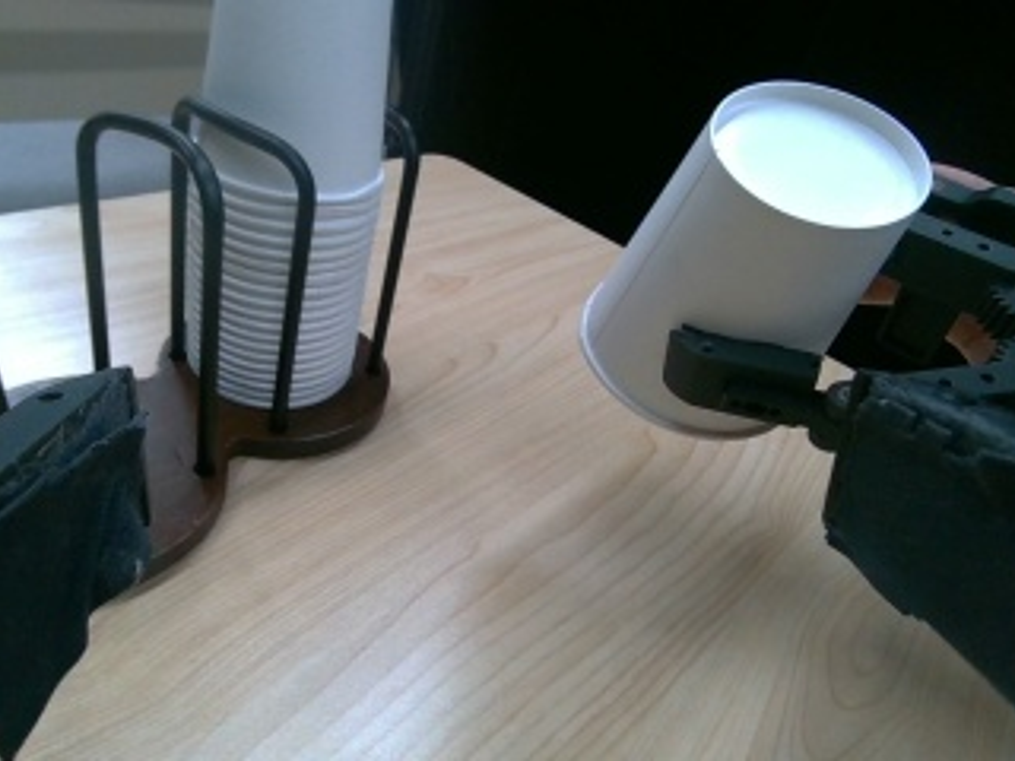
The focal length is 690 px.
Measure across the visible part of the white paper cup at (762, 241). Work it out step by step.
True size ≈ 10.8 cm
Edge pixels: (645, 417), (858, 98)
Size in the image = √((858 - 645)² + (417 - 98)²) = 384 px
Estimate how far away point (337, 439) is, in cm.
29.7
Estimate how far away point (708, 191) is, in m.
0.183
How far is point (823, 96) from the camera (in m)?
0.188
